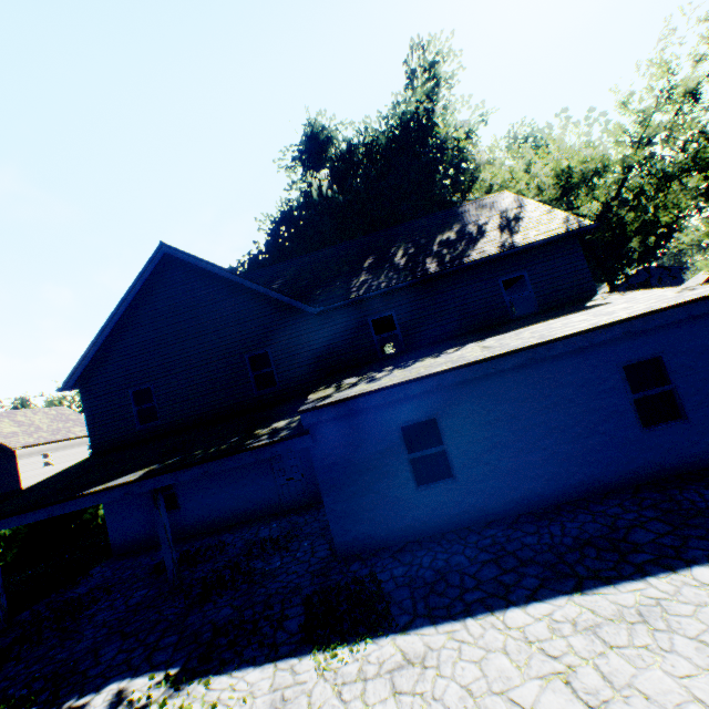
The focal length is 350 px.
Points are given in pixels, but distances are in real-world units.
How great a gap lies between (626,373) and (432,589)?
6284mm

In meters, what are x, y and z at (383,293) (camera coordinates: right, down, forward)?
(1.09, -2.28, 13.12)

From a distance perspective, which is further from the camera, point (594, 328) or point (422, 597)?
point (594, 328)

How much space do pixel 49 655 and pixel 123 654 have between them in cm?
228

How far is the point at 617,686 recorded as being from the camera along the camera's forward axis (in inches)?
139

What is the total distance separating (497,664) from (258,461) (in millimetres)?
10753

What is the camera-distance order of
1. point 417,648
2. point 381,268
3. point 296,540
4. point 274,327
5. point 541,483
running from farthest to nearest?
point 381,268
point 274,327
point 296,540
point 541,483
point 417,648

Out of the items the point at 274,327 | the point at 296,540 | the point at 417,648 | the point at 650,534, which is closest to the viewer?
the point at 417,648

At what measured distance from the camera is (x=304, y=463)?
13.3 m

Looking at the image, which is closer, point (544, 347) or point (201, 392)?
point (544, 347)

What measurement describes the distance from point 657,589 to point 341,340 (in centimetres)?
1057

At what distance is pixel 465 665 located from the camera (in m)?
4.27

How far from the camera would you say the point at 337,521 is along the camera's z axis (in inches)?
320

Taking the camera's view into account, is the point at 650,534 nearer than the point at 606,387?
Yes

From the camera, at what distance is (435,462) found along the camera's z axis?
832cm

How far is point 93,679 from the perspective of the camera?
6125 mm

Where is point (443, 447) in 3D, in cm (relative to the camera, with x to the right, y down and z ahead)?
(201, 209, 800)

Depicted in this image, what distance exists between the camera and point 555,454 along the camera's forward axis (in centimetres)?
775

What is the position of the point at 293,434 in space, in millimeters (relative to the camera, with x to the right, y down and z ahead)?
(-1427, 1864, 8227)

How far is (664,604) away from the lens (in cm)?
434

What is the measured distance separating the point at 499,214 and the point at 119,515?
2030 centimetres

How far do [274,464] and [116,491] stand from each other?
5.58 metres

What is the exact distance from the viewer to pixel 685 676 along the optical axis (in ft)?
11.3
